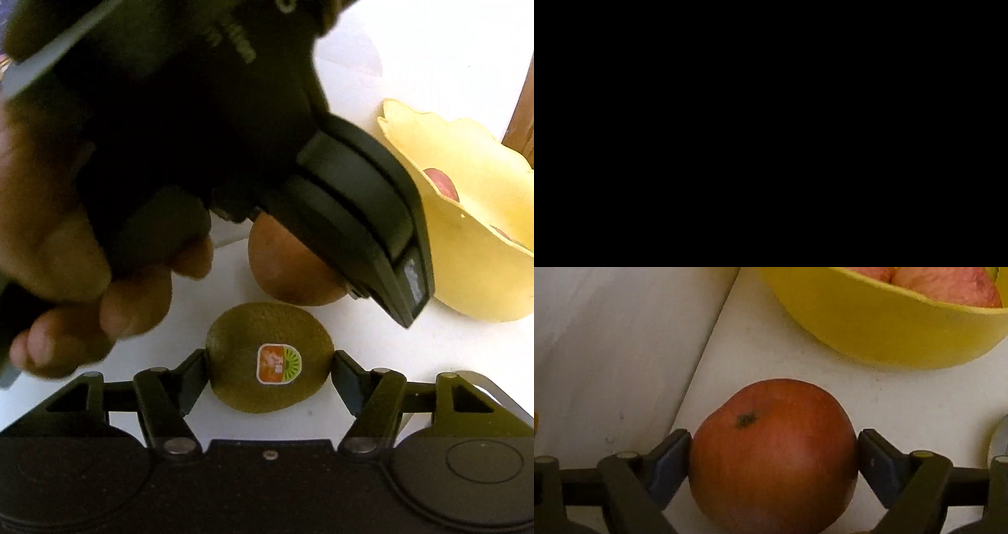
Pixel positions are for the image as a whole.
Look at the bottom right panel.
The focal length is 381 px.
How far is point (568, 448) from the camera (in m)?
0.107
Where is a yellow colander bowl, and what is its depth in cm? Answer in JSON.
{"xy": [904, 323], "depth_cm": 15.6}
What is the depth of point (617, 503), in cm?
7.3
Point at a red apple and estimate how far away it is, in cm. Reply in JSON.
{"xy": [771, 454], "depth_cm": 11.6}
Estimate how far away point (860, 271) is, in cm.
18.3
